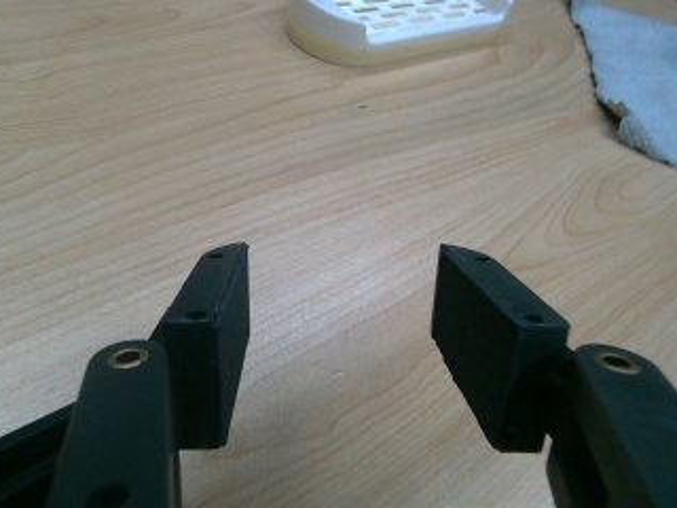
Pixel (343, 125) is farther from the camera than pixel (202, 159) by 3.8 cm.
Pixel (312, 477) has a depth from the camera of 12.2 cm.
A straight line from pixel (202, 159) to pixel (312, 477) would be 12.6 cm long.
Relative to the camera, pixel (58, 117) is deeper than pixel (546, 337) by 10.6 cm.
